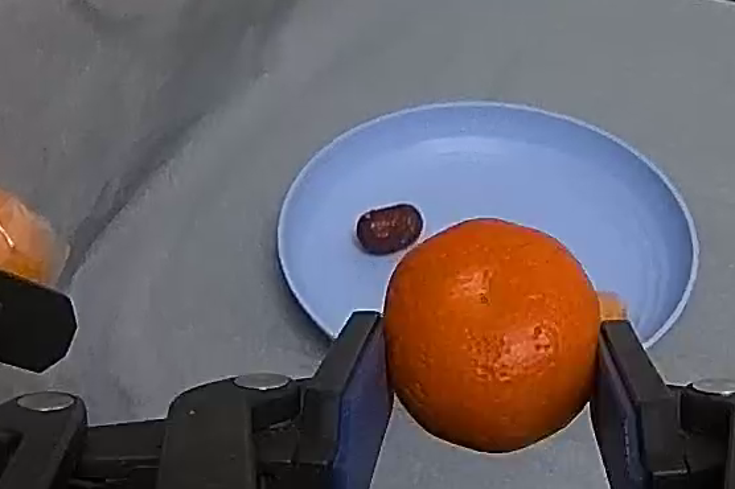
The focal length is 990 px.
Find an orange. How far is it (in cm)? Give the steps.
Pixel: (497, 335)
Opposite edges: (384, 320), (597, 352)
Size in pixels = sqrt((597 - 384)**2 + (352 - 320)**2) = 215 px
Real size ~ 3.0 cm
Depth = focal length * real size / size in pixels = 990 * 3.0 / 215 = 13.8 cm
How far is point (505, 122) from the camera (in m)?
0.543
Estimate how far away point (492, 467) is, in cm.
38.5
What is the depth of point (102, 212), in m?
0.464
